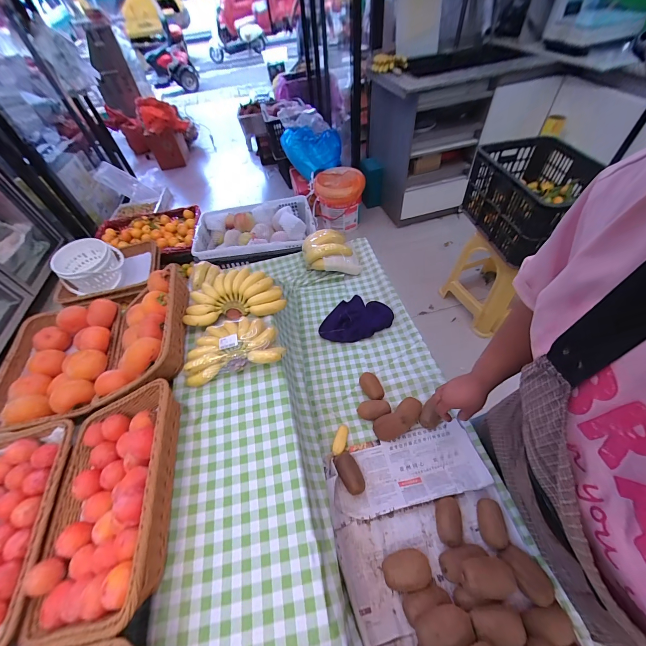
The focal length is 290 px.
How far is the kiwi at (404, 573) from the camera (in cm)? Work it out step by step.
Edge pixels: (382, 570), (431, 571)
True size ≈ 8.7 cm
Apparent size = √((431 − 382)² + (571 − 570)²) = 49 px
Distance from the camera = focal length × true size / apparent size = 290 × 8.7 / 49 = 51.5 cm
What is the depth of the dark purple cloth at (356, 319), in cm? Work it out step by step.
Edge pixels: (320, 336), (390, 308)
True size ≈ 22.6 cm
Apparent size = √((390 − 320)² + (336 − 308)²) = 75 px
Distance from the camera = focal length × true size / apparent size = 290 × 22.6 / 75 = 87.4 cm
